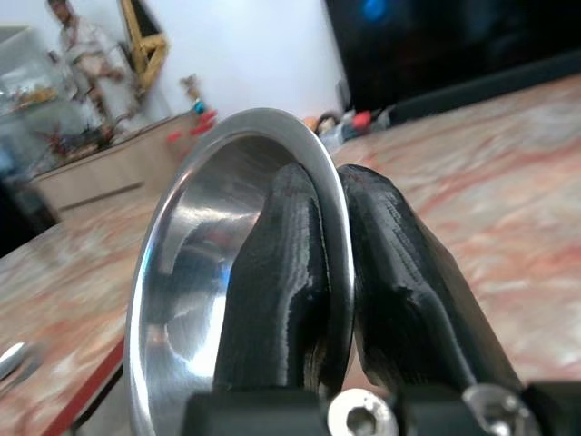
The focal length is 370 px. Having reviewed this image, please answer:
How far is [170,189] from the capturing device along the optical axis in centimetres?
16.5

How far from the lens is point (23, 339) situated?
1.787 ft

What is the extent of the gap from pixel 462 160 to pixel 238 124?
0.525 m

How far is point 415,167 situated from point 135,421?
569mm

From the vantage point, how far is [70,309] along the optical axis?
58.6 centimetres

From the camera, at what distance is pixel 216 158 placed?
5.81 inches

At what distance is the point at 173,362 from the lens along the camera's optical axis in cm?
15.1

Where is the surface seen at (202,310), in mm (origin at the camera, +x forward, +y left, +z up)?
(162, 38, -44)

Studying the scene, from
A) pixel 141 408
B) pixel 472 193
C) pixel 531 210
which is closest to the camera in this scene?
pixel 141 408

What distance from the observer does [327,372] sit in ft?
0.225

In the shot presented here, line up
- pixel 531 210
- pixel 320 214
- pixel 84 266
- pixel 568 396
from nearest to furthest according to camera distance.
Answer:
1. pixel 568 396
2. pixel 320 214
3. pixel 531 210
4. pixel 84 266

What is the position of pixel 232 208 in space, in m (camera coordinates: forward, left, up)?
(0.160, 0.024, 0.001)

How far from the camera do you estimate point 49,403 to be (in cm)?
38.4

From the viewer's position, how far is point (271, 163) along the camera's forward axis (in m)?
0.129

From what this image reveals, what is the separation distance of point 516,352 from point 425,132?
62.1 centimetres

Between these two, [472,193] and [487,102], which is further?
[487,102]

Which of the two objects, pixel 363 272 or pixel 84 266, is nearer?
pixel 363 272

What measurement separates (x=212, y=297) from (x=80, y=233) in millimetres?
1054

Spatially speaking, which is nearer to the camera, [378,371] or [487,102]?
[378,371]

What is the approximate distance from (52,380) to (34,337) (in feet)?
0.514

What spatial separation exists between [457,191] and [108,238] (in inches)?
30.97

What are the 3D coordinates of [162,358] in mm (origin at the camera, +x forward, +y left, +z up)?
(151, 52, -61)

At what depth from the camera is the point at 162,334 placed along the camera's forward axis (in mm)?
156
